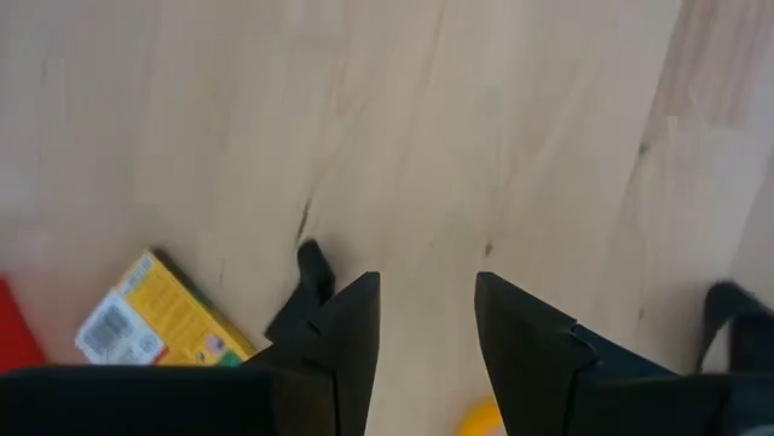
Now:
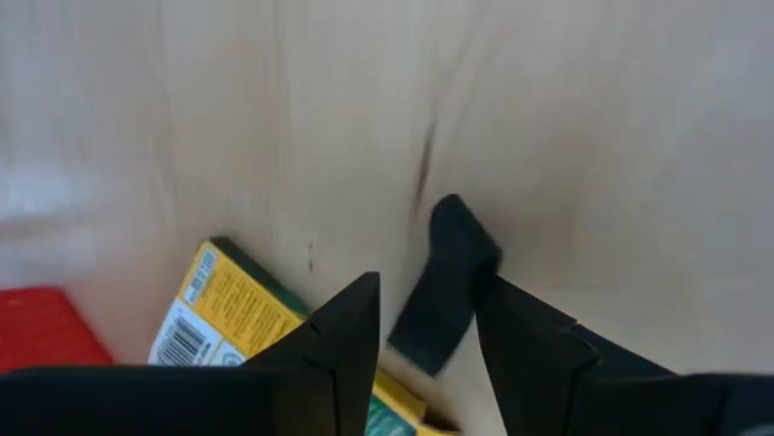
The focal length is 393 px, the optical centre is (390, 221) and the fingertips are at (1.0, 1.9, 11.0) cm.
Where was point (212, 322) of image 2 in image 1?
[138, 310]
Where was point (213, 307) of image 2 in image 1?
[142, 298]
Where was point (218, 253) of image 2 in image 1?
[154, 259]
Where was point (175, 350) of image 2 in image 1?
[103, 331]
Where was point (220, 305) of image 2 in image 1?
[148, 298]
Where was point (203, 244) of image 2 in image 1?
[144, 251]
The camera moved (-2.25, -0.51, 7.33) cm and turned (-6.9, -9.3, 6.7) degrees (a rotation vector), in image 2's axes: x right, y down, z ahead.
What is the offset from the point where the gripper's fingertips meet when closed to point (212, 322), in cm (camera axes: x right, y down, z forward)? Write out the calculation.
Same point in image 1: (138, 310)
Lens distortion: small
Corrected for the turn = (138, 310) rotated by (6.9, 9.3, -6.7) degrees = (232, 278)
Disparity in y = 278 − 322 = -44 px
Pixels from centre = 278 − 221 = 57 px
Depth = (focal length × move down − pixels from centre × move ahead) / disparity = (393 × (-0.51) − 57 × 7.33) / (-44) = (-200.43 − 417.81) / (-44) = -618.24 / (-44) = 14.1 cm
Right of the camera = (x − centre x) × depth / focal length = (212 − 390) × 14.1 / 393 = -6.4 cm
Down from the camera = (y − centre y) × depth / focal length = (322 − 221) × 14.1 / 393 = 3.6 cm
From the fingertips = (right, down, depth) − fingertips = (-6.4, 3.6, 14.1) − (1.0, 1.9, 11.0) = (-7.4, 1.7, 3.1) cm
If I closed now, would that point be between the fingertips? no
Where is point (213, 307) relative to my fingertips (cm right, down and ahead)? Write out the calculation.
Same point in image 1: (142, 298)
Lens distortion: small
Corrected for the turn = (142, 298) rotated by (6.9, 9.3, -6.7) degrees = (234, 268)
Disparity in y = 268 − 307 = -39 px
Pixels from centre = 268 − 221 = 47 px
Depth = (focal length × move down − pixels from centre × move ahead) / disparity = (393 × (-0.51) − 47 × 7.33) / (-39) = (-200.43 − 344.51) / (-39) = -544.94 / (-39) = 14.0 cm
Right of the camera = (x − centre x) × depth / focal length = (213 − 390) × 14.0 / 393 = -6.3 cm
Down from the camera = (y − centre y) × depth / focal length = (307 − 221) × 14.0 / 393 = 3.1 cm
From the fingertips = (right, down, depth) − fingertips = (-6.3, 3.1, 14.0) − (1.0, 1.9, 11.0) = (-7.3, 1.2, 3.0) cm
If I closed now, would that point be between the fingertips? no
